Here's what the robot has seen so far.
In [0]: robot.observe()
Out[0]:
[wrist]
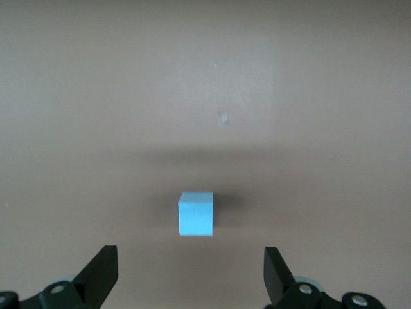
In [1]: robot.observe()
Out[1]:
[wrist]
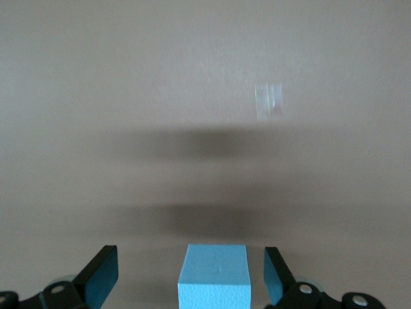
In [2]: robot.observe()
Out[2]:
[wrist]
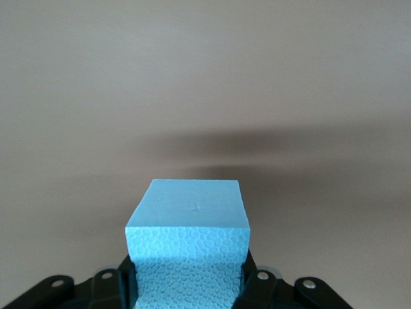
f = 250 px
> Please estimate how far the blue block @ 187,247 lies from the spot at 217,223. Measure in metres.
Approximately 0.019 meters
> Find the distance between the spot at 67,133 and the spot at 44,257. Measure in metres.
Approximately 0.171 meters
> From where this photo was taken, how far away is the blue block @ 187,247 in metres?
Approximately 0.123 meters
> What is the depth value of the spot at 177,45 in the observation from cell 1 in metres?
Approximately 0.216 meters
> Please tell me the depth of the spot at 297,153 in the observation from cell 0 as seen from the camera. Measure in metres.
Approximately 0.464 meters
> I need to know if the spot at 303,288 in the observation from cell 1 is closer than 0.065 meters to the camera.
No
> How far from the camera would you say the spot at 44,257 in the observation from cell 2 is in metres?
Approximately 0.320 meters
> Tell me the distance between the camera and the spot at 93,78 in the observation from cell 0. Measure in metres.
Approximately 0.453 meters
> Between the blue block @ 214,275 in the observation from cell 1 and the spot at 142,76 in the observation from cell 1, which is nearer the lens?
The blue block @ 214,275 in the observation from cell 1
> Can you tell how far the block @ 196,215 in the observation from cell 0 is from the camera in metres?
Approximately 0.429 meters
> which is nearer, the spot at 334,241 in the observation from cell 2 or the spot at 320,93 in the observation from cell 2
The spot at 320,93 in the observation from cell 2
